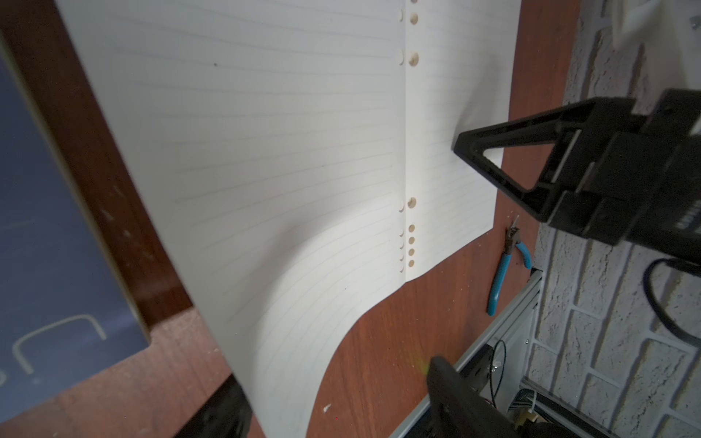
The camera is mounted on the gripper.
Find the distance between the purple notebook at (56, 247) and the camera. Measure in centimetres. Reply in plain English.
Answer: Estimated at 8.0 centimetres.
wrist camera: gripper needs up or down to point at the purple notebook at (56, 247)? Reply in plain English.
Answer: It's up.
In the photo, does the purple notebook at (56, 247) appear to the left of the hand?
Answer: yep
